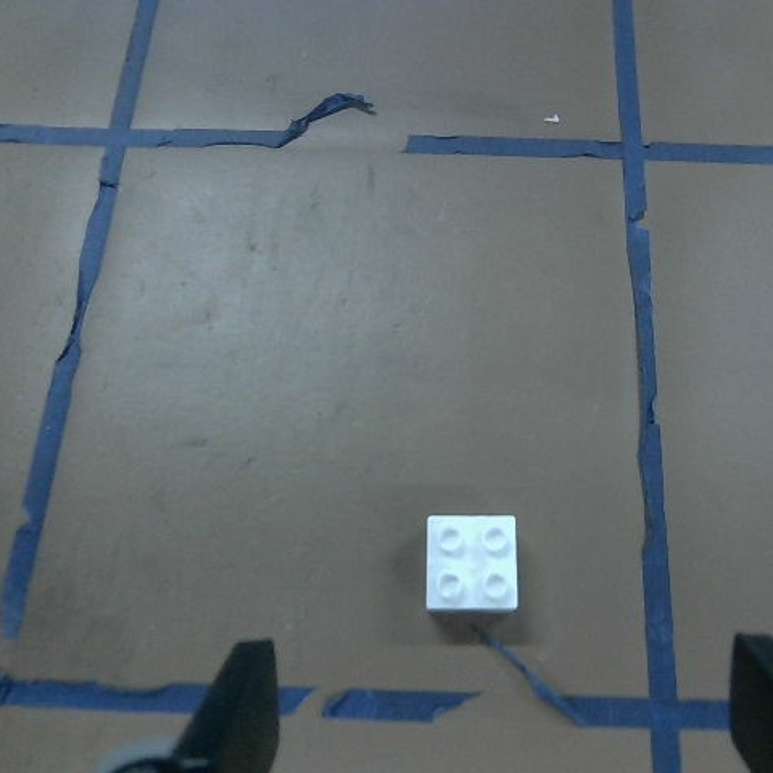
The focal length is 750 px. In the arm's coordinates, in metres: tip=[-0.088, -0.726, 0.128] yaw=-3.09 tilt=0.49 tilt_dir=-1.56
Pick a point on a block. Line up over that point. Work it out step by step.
Block: at (471, 548)
Going straight down, the gripper lands at: (473, 666)
Offset right in the picture ≈ -0.001 m
Offset up in the picture ≈ 0.038 m
Picture right, in the arm's axes = (cos(yaw), sin(yaw)) = (cos(-3.09), sin(-3.09)) = (-0.999, -0.052)
Picture up, in the arm's axes = (-sin(yaw), cos(yaw)) = (0.052, -0.999)
Move = offset right × picture right + offset up × picture up = -0.001 × (-0.999, -0.052) + 0.038 × (0.052, -0.999) = (0.003, -0.038) m
Target = tip + move = (-0.088, -0.726) + (0.003, -0.038) = (-0.085, -0.764) m
Length of the move = √(0.003² + (-0.038)²) = 0.038 m
Already lined up (within 0.02 m)? 0.038 ≥ 0.02, so no
